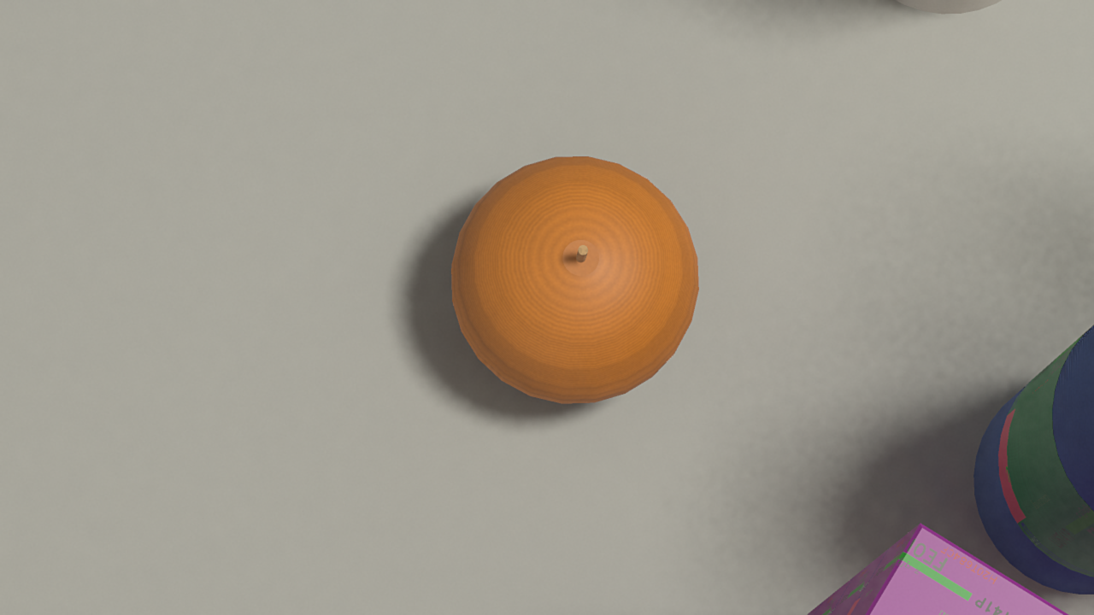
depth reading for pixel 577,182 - 915 mm
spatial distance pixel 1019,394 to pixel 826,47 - 116 mm
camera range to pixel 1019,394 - 928 mm
